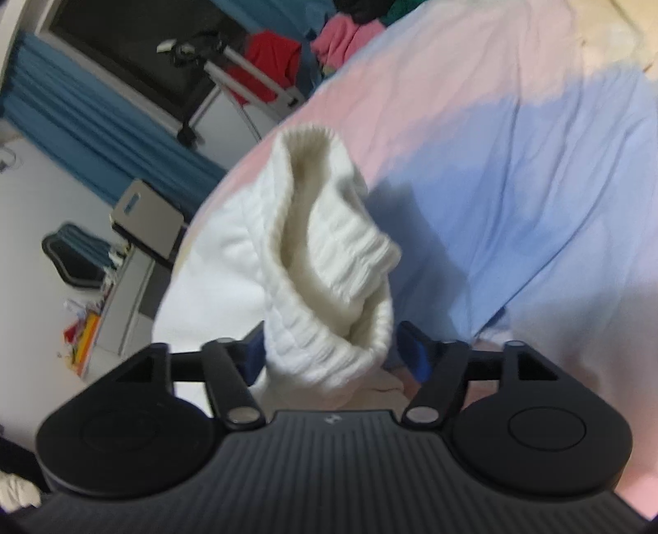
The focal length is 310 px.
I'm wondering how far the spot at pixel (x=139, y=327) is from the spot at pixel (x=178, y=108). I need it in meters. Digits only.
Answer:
1.35
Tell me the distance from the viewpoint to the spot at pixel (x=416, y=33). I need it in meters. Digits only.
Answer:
0.40
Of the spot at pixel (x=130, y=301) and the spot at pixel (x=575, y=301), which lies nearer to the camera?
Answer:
spot at pixel (x=575, y=301)
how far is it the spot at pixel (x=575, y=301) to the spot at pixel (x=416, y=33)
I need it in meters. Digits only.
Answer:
0.49
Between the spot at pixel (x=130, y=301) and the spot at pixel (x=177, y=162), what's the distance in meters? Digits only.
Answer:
0.90
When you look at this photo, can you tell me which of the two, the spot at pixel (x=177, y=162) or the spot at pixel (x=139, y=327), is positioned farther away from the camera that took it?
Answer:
spot at pixel (x=177, y=162)
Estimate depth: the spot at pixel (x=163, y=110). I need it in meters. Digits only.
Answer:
1.59
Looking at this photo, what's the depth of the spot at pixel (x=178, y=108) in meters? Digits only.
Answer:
1.61
